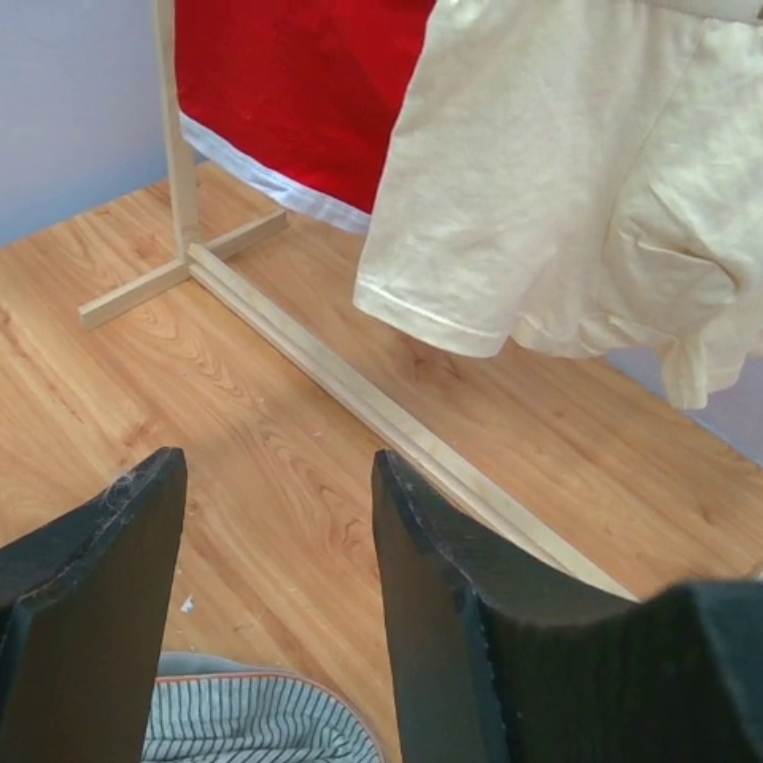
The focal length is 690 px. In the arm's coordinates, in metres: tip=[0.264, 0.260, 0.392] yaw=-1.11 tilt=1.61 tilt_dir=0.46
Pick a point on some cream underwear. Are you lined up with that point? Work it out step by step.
Cream underwear: at (655, 174)
Going straight down, the gripper lands: below the picture
Error right in the picture: about 0.156 m
Error up in the picture: about 0.173 m
Picture right, in the arm's axes = (cos(yaw), sin(yaw)) = (cos(-1.11), sin(-1.11)) = (0.445, -0.896)
Picture up, in the arm's axes = (-sin(yaw), cos(yaw)) = (0.896, 0.445)
Move = error right * picture right + error up * picture up = 0.156 * (0.445, -0.896) + 0.173 * (0.896, 0.445) = (0.224, -0.063) m
Goal = tip + move = (0.264, 0.260) + (0.224, -0.063) = (0.488, 0.197) m
Distance to move = sqrt(0.224^2 + (-0.063)^2) = 0.233 m
Lined up (within 0.02 m)? 0.233 >= 0.02, so no
